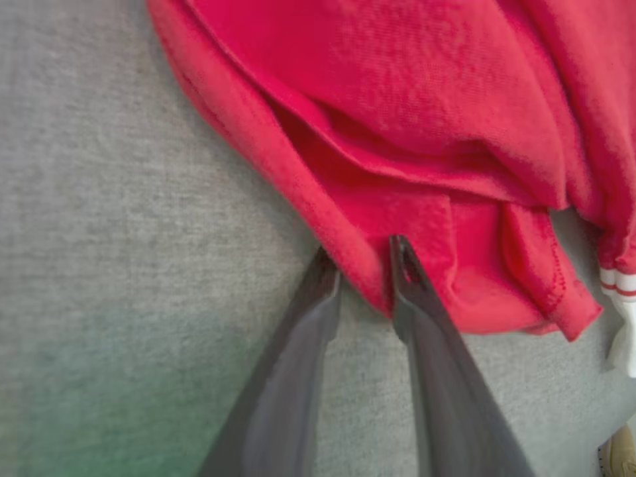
Straight-line distance, point (391, 252) to point (607, 400)? Measure in cm. Answer in a sentence. I'd say 19.2 centimeters.
How far does the camera sit from point (242, 214)? Measure in cm. Tell me briefly. Roughly 8.7 centimeters from the viewpoint.
how far away is point (391, 252) from the camera in this shot
Measure in cm. Tell me briefly. About 9.2 centimeters.
Depth estimate for point (439, 378), please. Measure in cm. Answer in a sentence. Its depth is about 6.1 centimeters.
How far does point (609, 162) sit from point (322, 124)? Measure in cm. Tell me briefly. Around 10.5 centimeters.
